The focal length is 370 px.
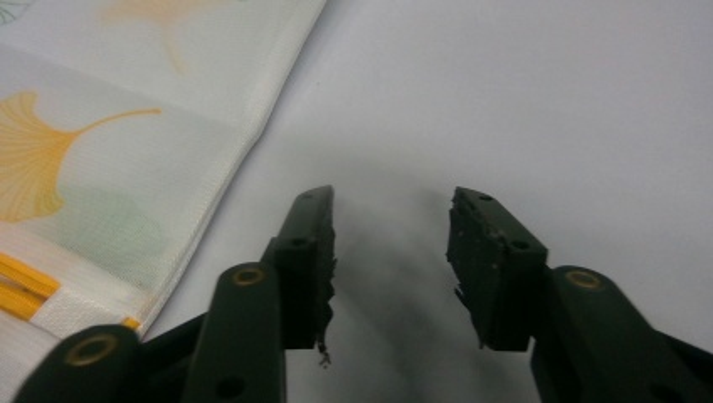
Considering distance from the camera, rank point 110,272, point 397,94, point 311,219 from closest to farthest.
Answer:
point 311,219 → point 110,272 → point 397,94

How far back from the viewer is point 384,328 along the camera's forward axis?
0.114 metres

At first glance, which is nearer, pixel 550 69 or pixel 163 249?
pixel 163 249

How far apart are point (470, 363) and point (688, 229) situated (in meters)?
0.095

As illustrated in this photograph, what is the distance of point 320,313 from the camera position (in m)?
0.078

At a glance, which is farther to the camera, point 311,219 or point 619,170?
point 619,170

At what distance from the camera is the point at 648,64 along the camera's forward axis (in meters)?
0.160

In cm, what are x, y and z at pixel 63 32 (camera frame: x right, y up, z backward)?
(-12.8, 7.4, -15.9)

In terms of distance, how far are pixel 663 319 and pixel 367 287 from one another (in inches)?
3.77

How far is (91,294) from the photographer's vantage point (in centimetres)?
11.3

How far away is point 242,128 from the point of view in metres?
0.140

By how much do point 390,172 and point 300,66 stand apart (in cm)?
6.2

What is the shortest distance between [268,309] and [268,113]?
10.0 cm

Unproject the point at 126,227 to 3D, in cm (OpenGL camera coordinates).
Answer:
(-7.7, -0.9, -12.3)

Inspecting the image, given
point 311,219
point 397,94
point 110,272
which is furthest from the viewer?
point 397,94

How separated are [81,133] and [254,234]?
0.263 feet

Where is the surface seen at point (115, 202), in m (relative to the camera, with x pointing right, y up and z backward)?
(-0.084, 0.000, -0.126)

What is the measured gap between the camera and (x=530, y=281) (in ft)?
0.236

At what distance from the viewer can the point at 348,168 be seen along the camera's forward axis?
0.135 metres

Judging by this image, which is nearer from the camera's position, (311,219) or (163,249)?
(311,219)

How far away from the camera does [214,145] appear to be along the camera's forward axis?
0.137 meters

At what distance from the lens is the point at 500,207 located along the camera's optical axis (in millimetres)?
88

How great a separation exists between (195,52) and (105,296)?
10.3 cm
